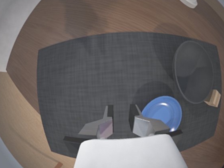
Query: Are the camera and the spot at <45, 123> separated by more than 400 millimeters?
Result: No
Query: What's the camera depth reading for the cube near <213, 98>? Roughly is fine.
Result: Somewhere near 137 millimeters.
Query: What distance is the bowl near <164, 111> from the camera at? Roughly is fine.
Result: The depth is 179 millimeters.
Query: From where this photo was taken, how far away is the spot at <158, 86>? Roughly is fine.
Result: I'd say 184 millimeters.
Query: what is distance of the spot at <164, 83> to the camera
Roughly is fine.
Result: The depth is 182 millimeters.
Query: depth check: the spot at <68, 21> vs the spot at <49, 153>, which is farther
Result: The spot at <49, 153> is the more distant one.
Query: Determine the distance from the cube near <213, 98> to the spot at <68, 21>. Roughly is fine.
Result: About 444 millimeters.
